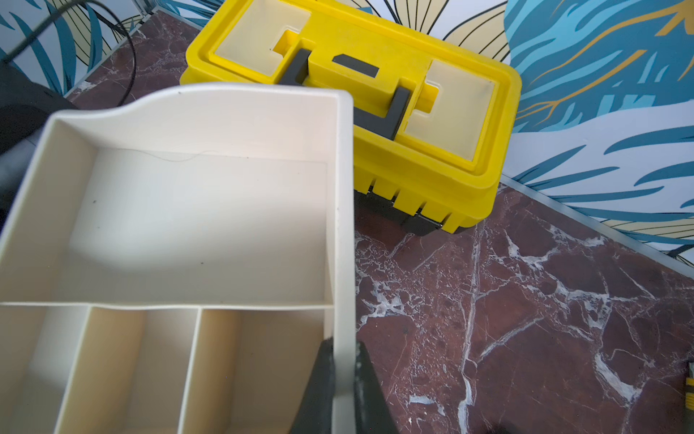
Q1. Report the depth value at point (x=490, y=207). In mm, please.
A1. Point (x=490, y=207) sits about 238 mm away.

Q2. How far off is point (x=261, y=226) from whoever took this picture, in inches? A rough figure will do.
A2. Around 6 in.

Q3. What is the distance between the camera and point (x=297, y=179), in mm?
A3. The camera is 159 mm from point (x=297, y=179).

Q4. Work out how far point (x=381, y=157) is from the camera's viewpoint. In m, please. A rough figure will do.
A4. The depth is 0.23 m.

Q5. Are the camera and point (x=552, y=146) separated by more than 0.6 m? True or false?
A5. False.

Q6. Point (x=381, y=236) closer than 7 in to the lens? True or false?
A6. False.

